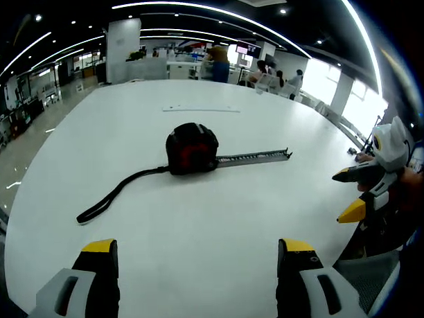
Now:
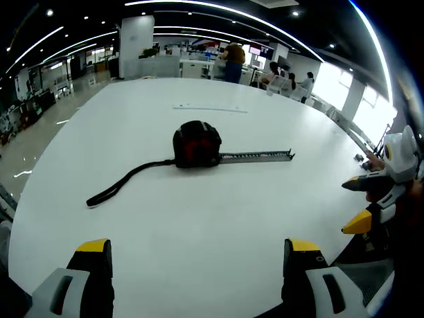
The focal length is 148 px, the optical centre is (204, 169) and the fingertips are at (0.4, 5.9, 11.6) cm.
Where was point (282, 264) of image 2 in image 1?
[276, 264]
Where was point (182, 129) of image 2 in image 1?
[176, 133]
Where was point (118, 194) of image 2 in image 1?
[110, 206]
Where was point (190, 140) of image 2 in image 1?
[186, 145]
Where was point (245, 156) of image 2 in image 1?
[243, 158]
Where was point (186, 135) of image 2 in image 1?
[181, 139]
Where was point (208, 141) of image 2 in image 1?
[205, 145]
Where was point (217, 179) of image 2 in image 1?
[214, 183]
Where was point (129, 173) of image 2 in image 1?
[121, 183]
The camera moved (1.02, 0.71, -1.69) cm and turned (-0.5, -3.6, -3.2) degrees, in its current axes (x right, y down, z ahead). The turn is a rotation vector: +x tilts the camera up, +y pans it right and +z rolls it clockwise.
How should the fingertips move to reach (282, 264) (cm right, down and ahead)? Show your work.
In image 1: (276, 264)
Lens distortion: too large to triangulate
Depth by eye ≈ 17.1 cm
Right of the camera ≈ 12.1 cm
Down from the camera ≈ 14.7 cm
Offset = (right, down, depth) − fingertips = (12.1, 14.7, 17.1) − (0.4, 5.9, 11.6) = (11.7, 8.8, 5.5) cm
If I closed now, would that point be between the fingertips? no
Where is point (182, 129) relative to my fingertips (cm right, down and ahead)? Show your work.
In image 1: (176, 133)
Lens distortion: small
With the camera's turn undone = (176, 133) rotated by (0.5, 3.6, 3.2) degrees = (188, 131)
Parallax in x = 188 − 182 = 6 px, too small to triangulate
Depth by eye ≈ 24.7 cm
Right of the camera = (x − centre x) × depth / focal length = (182 − 204) × 24.7 / 148 = -3.7 cm
Down from the camera = (y − centre y) × depth / focal length = (129 − 169) × 24.7 / 148 = -6.7 cm
Offset = (right, down, depth) − fingertips = (-3.7, -6.7, 24.7) − (0.4, 5.9, 11.6) = (-4.1, -12.6, 13.1) cm
If I closed now, would that point be between the fingertips? no
